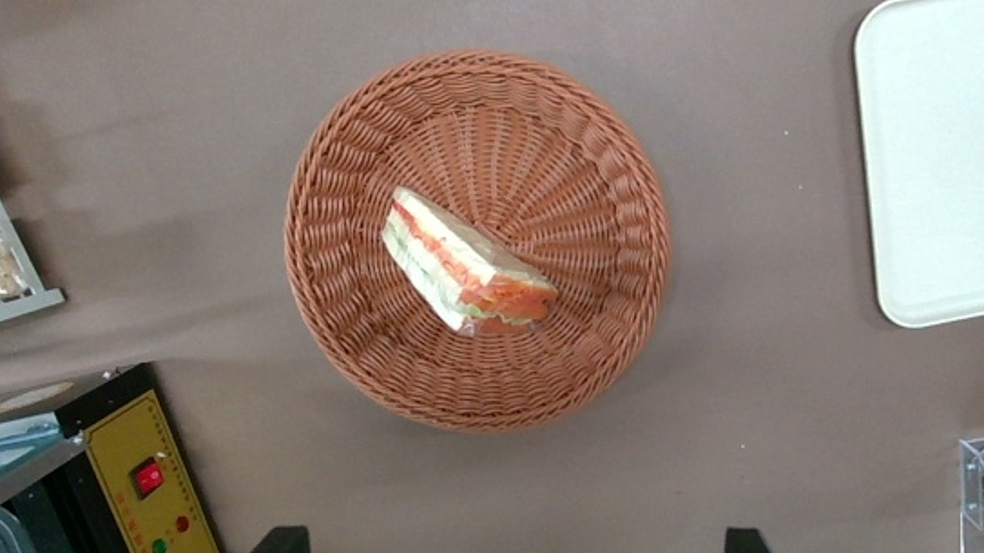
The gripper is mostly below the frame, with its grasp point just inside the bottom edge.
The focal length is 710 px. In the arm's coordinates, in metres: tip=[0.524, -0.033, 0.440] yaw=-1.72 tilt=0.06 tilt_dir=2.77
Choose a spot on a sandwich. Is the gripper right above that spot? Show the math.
Sandwich: at (472, 281)
Spot straight below the gripper: (564, 261)
Error right in the image ≈ -0.059 m
Error up in the image ≈ 0.003 m
Image right, in the arm's axes = (cos(yaw), sin(yaw)) = (cos(-1.72), sin(-1.72)) = (-0.149, -0.989)
Image up, in the arm's axes = (-sin(yaw), cos(yaw)) = (0.989, -0.149)
Move = error right × image right + error up × image up = -0.059 × (-0.149, -0.989) + 0.003 × (0.989, -0.149) = (0.012, 0.058) m
Goal = tip + move = (0.524, -0.033) + (0.012, 0.058) = (0.536, 0.025) m
Length of the move = √(0.012² + 0.058²) = 0.059 m
Lined up (within 0.02 m)? 0.059 ≥ 0.02, so no
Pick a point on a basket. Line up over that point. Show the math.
Basket: at (492, 133)
Spot straight below the gripper: (564, 261)
Error right in the image ≈ -0.056 m
Error up in the image ≈ 0.104 m
Image right, in the arm's axes = (cos(yaw), sin(yaw)) = (cos(-1.72), sin(-1.72)) = (-0.149, -0.989)
Image up, in the arm's axes = (-sin(yaw), cos(yaw)) = (0.989, -0.149)
Move = error right × image right + error up × image up = -0.056 × (-0.149, -0.989) + 0.104 × (0.989, -0.149) = (0.111, 0.040) m
Goal = tip + move = (0.524, -0.033) + (0.111, 0.040) = (0.635, 0.007) m
Length of the move = √(0.111² + 0.040²) = 0.118 m
Already lined up (within 0.02 m)? 0.118 ≥ 0.02, so no
